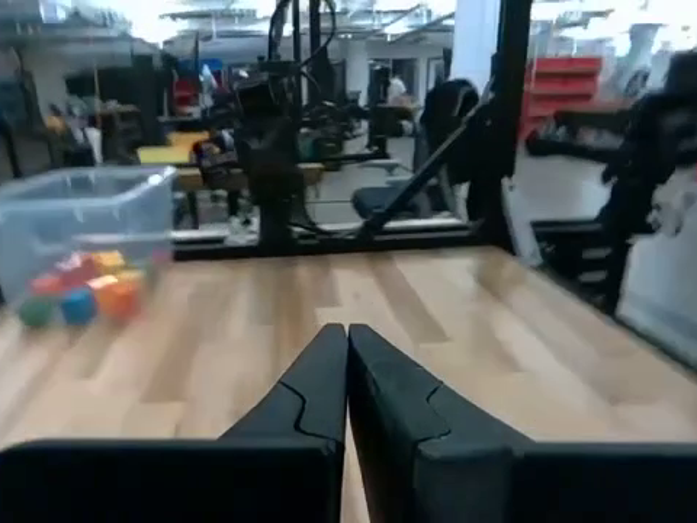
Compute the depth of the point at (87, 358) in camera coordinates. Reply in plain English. The point at (87, 358) sits about 0.457 metres away.
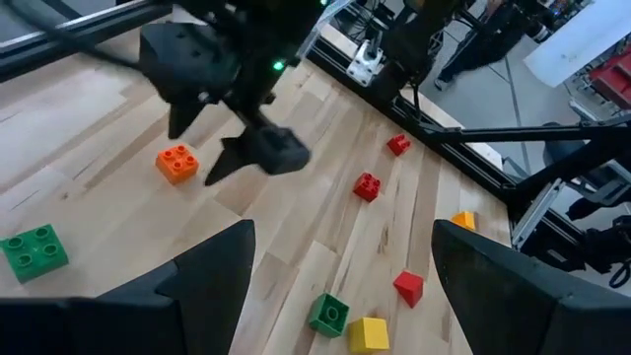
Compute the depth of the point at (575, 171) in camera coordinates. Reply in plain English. The point at (575, 171) sits about 0.581 metres away.
